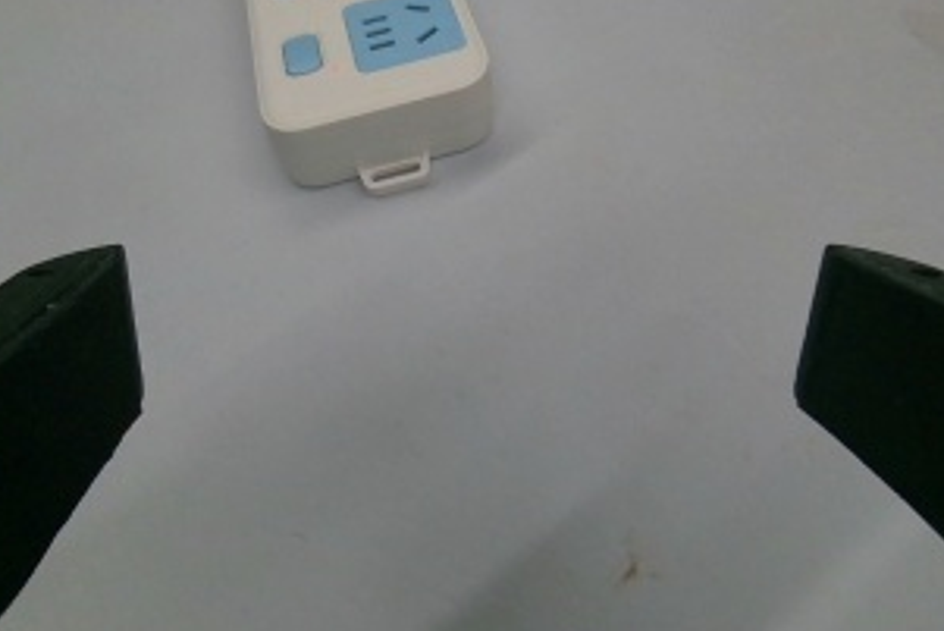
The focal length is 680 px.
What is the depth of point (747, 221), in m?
0.192
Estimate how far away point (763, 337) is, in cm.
17.4
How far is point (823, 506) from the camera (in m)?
0.151
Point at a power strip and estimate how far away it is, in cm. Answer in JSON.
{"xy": [368, 48], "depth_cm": 21.0}
